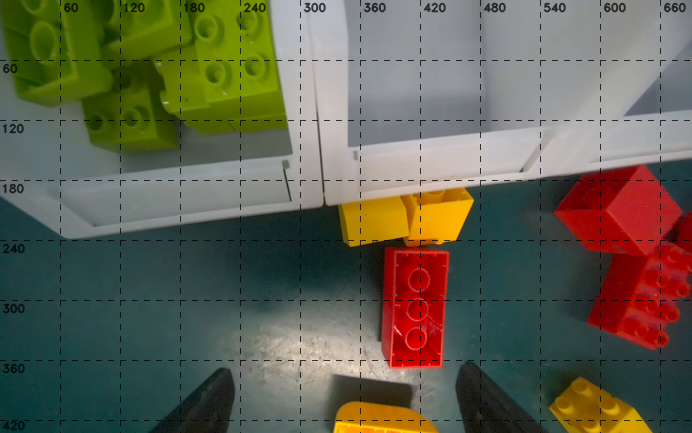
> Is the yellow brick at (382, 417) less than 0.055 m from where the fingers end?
No.
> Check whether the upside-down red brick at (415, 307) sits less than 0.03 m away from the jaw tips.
No.
